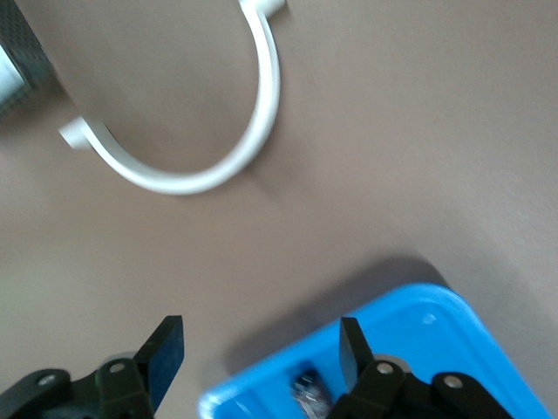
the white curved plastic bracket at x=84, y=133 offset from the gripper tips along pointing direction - 4.2 in
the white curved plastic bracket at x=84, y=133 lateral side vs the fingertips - left
